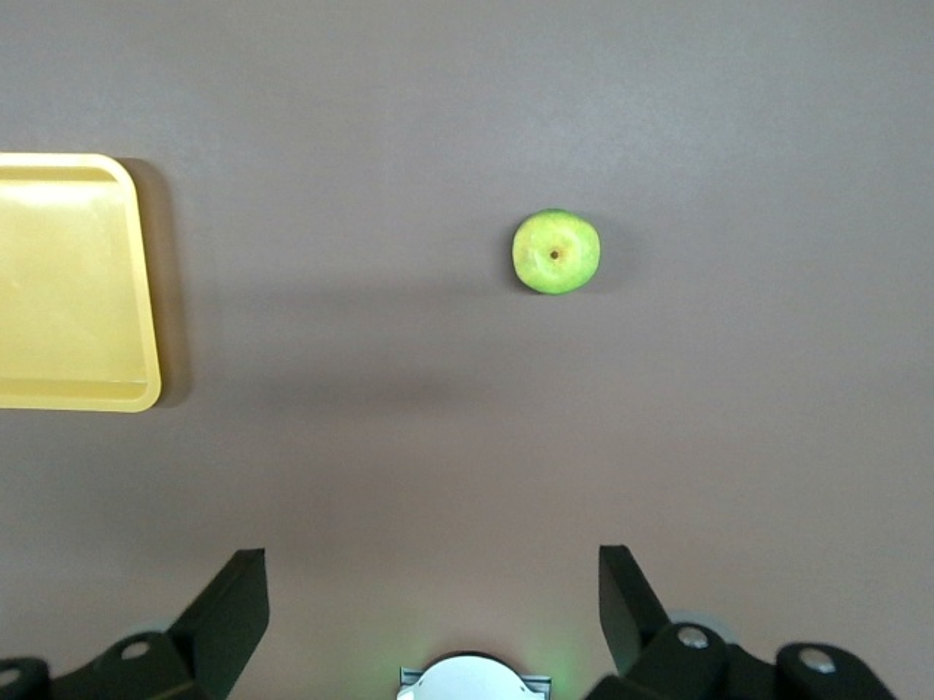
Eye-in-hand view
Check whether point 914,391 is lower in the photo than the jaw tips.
No.

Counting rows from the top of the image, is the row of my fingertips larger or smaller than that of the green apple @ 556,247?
The row number is larger for the fingertips.

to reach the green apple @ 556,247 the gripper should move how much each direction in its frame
You'd move 9.0 centimeters to the right, 11.3 centimeters up and 34.6 centimeters forward.

